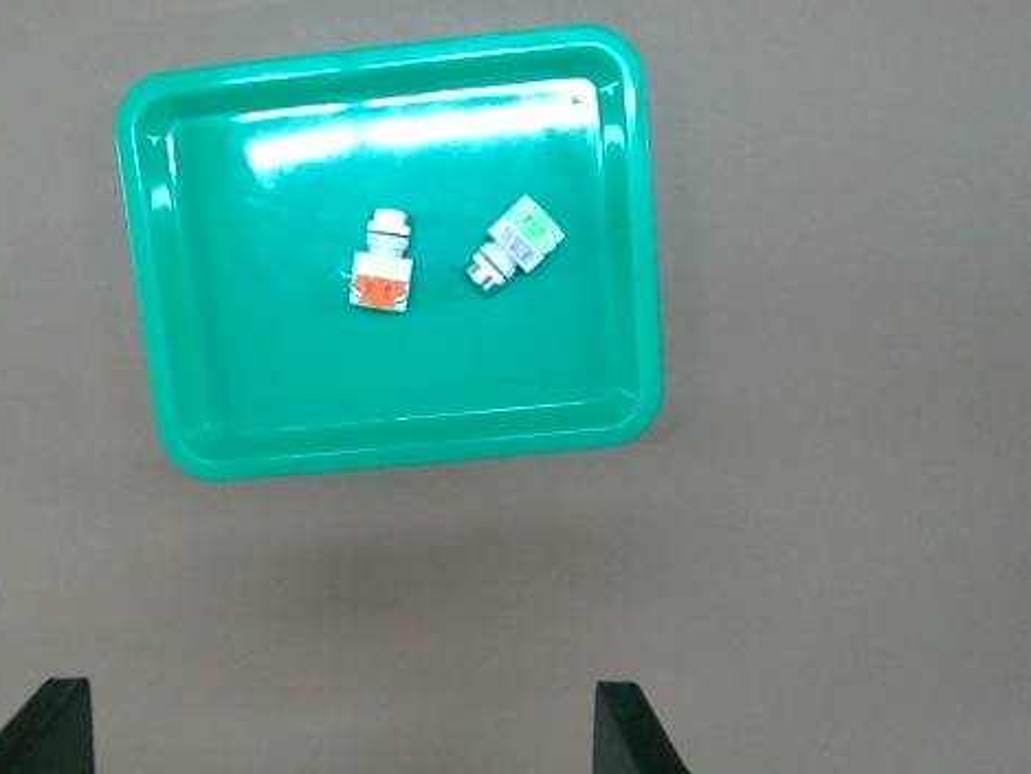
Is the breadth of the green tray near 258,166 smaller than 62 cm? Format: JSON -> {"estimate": true}
